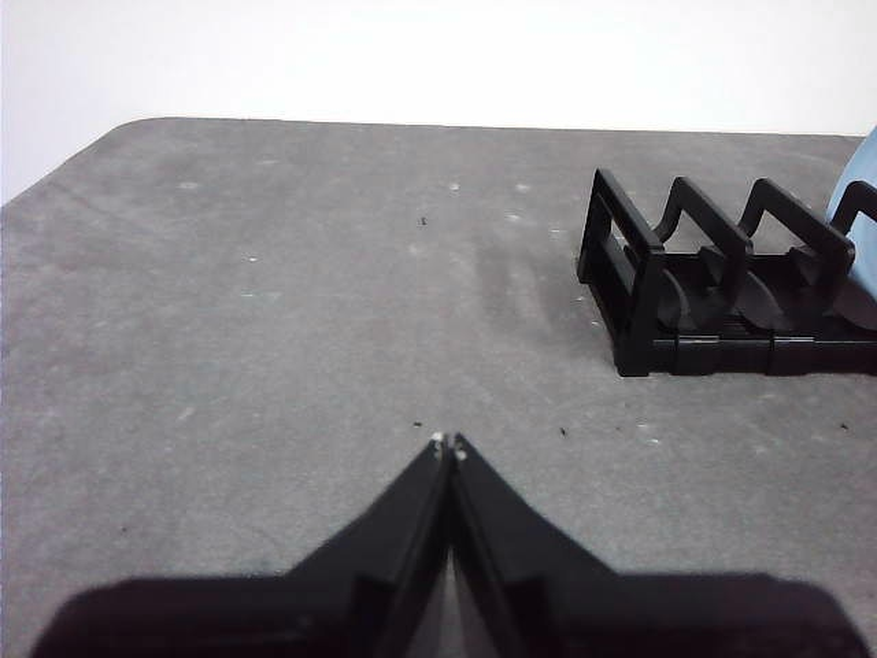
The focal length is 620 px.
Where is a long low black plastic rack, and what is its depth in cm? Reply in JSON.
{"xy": [726, 307], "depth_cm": 34.5}
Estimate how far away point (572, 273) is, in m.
0.459
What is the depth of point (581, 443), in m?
0.308
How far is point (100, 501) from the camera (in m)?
0.265
